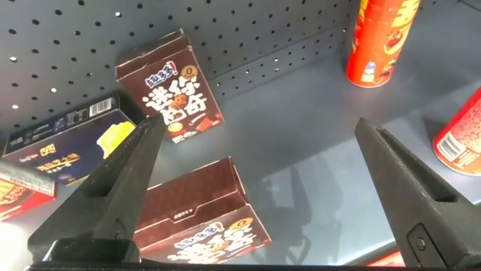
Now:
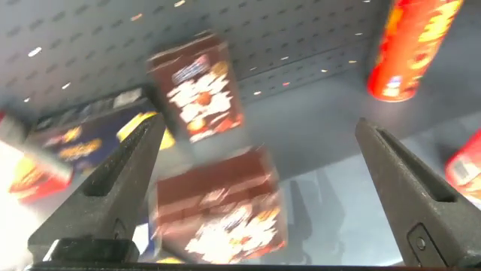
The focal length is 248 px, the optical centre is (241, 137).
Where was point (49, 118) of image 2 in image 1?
[22, 133]
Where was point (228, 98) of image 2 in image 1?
[202, 100]
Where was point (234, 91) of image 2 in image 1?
[207, 93]
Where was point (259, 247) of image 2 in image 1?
[244, 246]
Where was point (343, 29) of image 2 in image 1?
[316, 17]
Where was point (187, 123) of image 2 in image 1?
[167, 126]
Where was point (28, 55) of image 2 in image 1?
out of view
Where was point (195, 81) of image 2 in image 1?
[166, 86]
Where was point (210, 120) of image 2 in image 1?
[189, 121]
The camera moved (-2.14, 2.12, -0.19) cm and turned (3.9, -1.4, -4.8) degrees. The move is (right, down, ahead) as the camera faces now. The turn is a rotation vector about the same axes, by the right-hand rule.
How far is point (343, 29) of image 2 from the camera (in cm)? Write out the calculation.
Same point in image 1: (316, 17)
Lens distortion: small
With the camera's turn undone = (316, 17) rotated by (-3.9, 1.4, 4.8) degrees = (329, 43)
Disparity in x = 329 - 343 = -14 px
Pixels from centre = 329 - 241 = 88 px
Depth = (focal length * move right - pixels from centre * move ahead) / disparity = (248 * (-2.14) - 88 * (-0.19)) / (-14) = (-530.72 - (-16.72)) / (-14) = -514 / (-14) = 36.7 cm
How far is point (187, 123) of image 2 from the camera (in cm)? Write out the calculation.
Same point in image 1: (167, 126)
Lens distortion: small
With the camera's turn undone = (167, 126) rotated by (-3.9, 1.4, 4.8) degrees = (174, 137)
Disparity in y = 137 - 123 = 14 px
Pixels from centre = 137 - 137 = 0 px
Depth = (focal length * move down - pixels from centre * move ahead) / disparity = (248 * 2.12 - 0 * (-0.19)) / 14 = (525.76 - 0) / 14 = 525.76 / 14 = 37.6 cm
